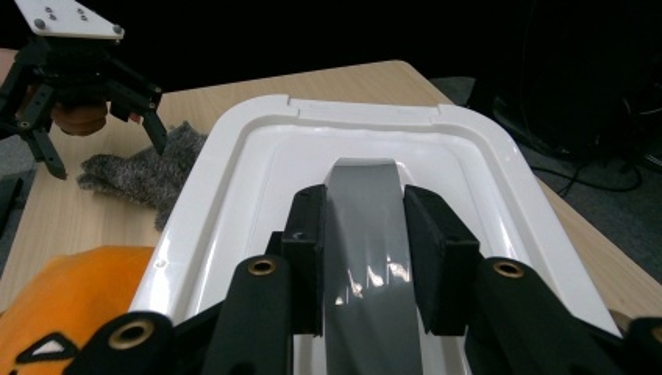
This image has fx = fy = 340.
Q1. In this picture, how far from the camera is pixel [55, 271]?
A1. 22.6 centimetres

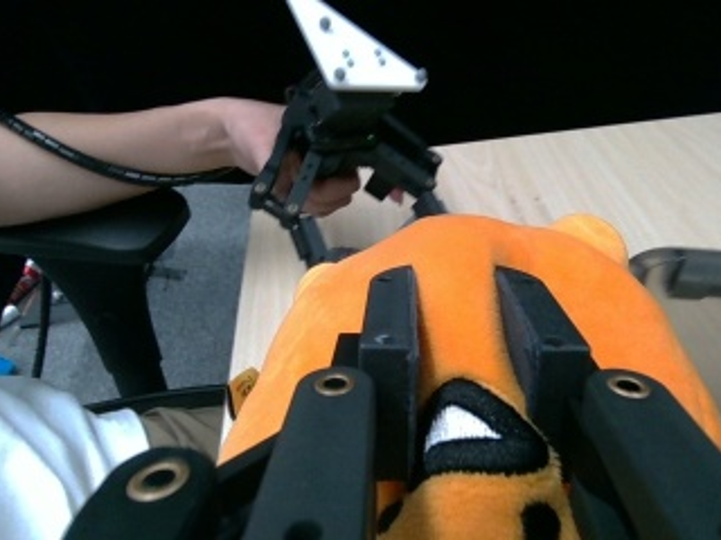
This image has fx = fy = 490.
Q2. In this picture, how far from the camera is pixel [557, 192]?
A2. 48.1 centimetres

